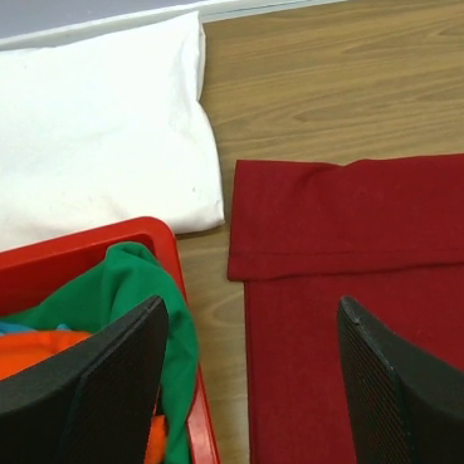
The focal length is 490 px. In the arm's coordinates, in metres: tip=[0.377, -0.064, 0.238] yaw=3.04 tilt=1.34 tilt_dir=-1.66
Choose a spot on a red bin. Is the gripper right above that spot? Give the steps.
Red bin: pixel (29, 259)
Going straight down, the gripper lands at: (274, 414)
Offset right in the image ≈ -0.154 m
Offset up in the image ≈ 0.085 m
Image right, in the arm's axes = (cos(yaw), sin(yaw)) = (cos(3.04), sin(3.04)) = (-0.995, 0.101)
Image up, in the arm's axes = (-sin(yaw), cos(yaw)) = (-0.101, -0.995)
Move = offset right × image right + offset up × image up = -0.154 × (-0.995, 0.101) + 0.085 × (-0.101, -0.995) = (0.145, -0.100) m
New position = tip + move = (0.377, -0.064) + (0.145, -0.100) = (0.522, -0.164) m
Distance to move = √(0.145² + (-0.100)²) = 0.176 m
Lined up (within 0.02 m)? 0.176 ≥ 0.02, so no
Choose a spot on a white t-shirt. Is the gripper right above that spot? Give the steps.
White t-shirt: pixel (54, 152)
Going straight down, the gripper lands at: (274, 414)
Offset right in the image ≈ -0.183 m
Offset up in the image ≈ 0.206 m
Image right, in the arm's axes = (cos(yaw), sin(yaw)) = (cos(3.04), sin(3.04)) = (-0.995, 0.101)
Image up, in the arm's axes = (-sin(yaw), cos(yaw)) = (-0.101, -0.995)
Move = offset right × image right + offset up × image up = -0.183 × (-0.995, 0.101) + 0.206 × (-0.101, -0.995) = (0.161, -0.223) m
New position = tip + move = (0.377, -0.064) + (0.161, -0.223) = (0.538, -0.287) m
Distance to move = √(0.161² + (-0.223)²) = 0.275 m
Lined up (within 0.02 m)? 0.275 ≥ 0.02, so no
